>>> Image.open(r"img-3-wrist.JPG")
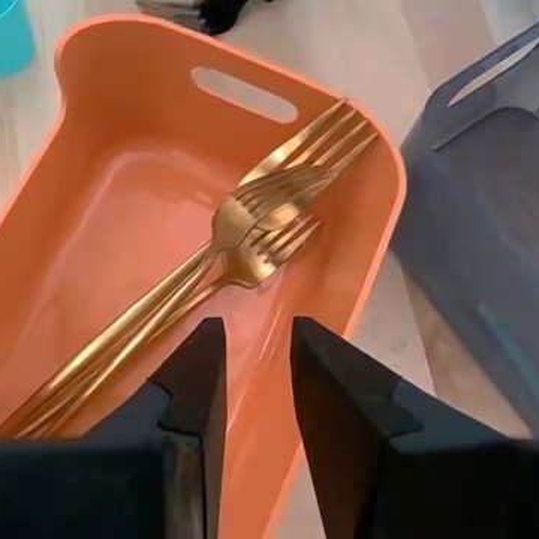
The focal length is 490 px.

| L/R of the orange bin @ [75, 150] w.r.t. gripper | left |
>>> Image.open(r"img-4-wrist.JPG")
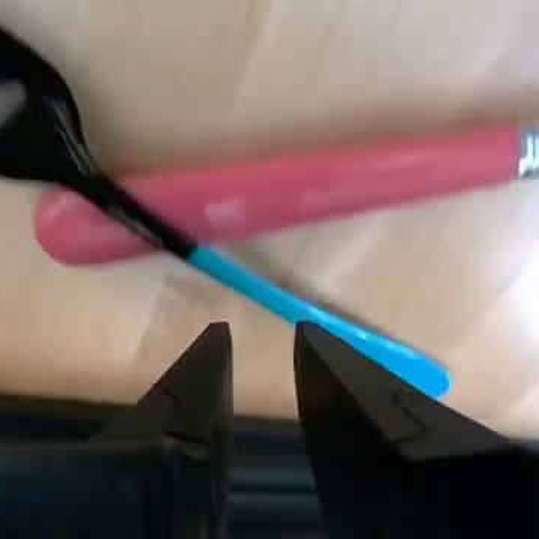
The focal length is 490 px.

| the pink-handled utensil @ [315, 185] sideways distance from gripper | 1.1cm to the right |
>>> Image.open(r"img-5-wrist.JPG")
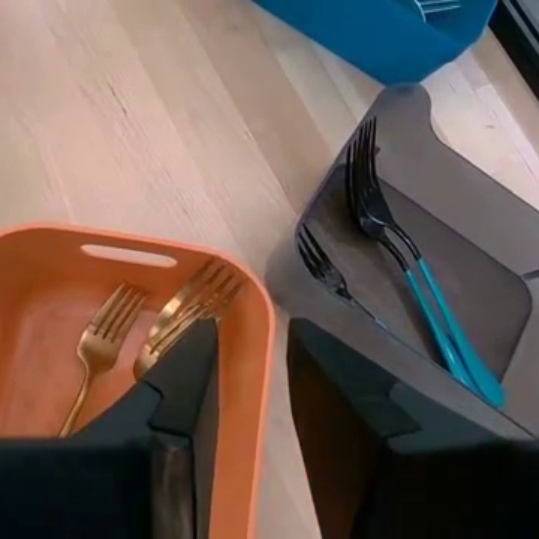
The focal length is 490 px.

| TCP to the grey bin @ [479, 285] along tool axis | 22.1cm |
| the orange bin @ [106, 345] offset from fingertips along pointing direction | 15.5cm |
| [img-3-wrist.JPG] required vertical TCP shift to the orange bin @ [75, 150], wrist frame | 2.8cm up |
